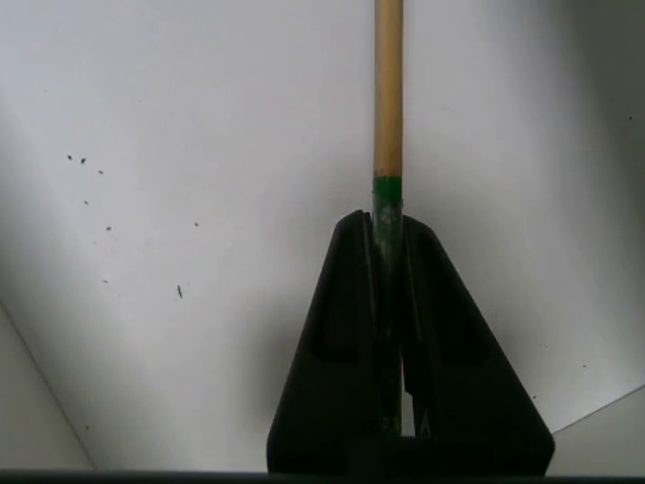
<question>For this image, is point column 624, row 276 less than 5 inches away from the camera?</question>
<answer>No.</answer>
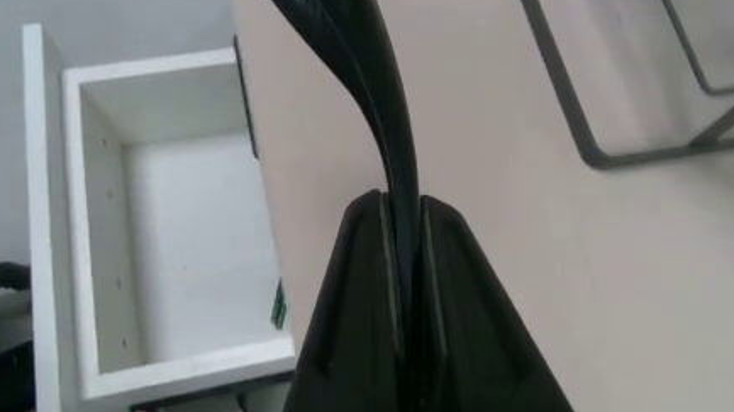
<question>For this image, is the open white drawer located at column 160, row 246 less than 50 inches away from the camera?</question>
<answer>Yes.</answer>
